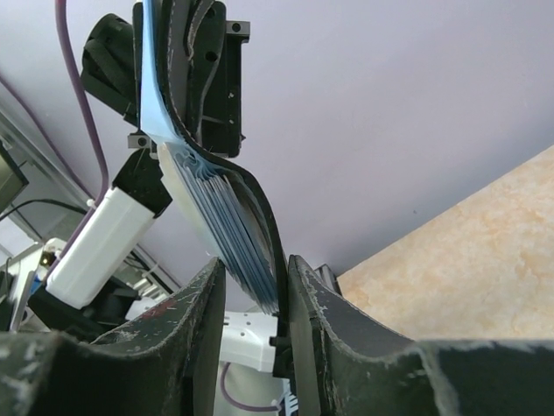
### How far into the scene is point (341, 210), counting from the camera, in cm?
76.9

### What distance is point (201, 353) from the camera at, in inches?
3.3

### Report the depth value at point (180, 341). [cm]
7.2

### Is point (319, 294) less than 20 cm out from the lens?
Yes.

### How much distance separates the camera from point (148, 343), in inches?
2.6

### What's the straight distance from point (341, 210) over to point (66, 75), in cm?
56.0

